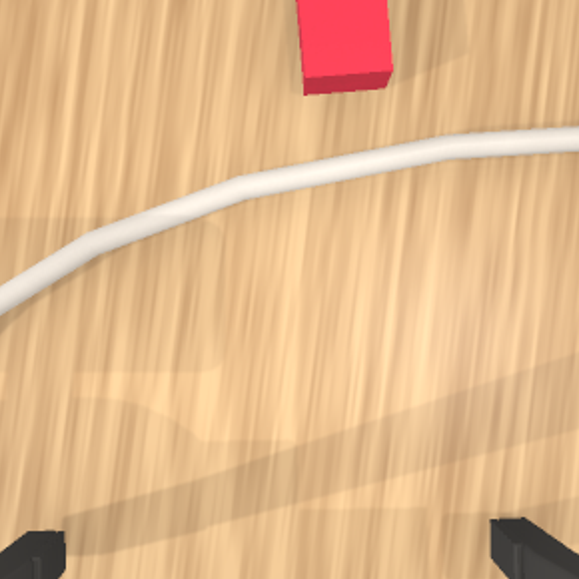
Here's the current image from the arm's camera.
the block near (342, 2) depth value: 136 millimeters
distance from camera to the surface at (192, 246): 143 millimeters
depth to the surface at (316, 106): 145 millimeters
